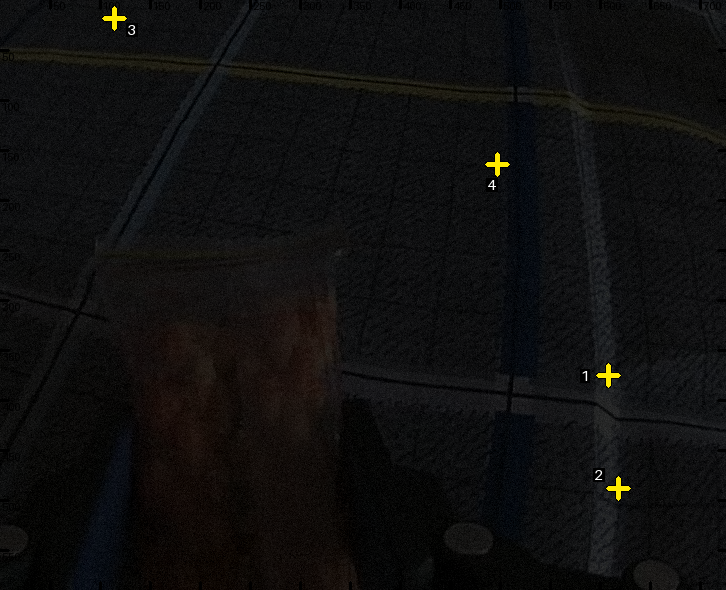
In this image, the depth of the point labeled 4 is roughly 18.0 centimeters.
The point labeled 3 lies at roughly 23.2 centimeters from the camera.
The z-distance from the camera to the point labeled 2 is 12.4 centimeters.
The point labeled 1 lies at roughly 14.0 centimeters from the camera.
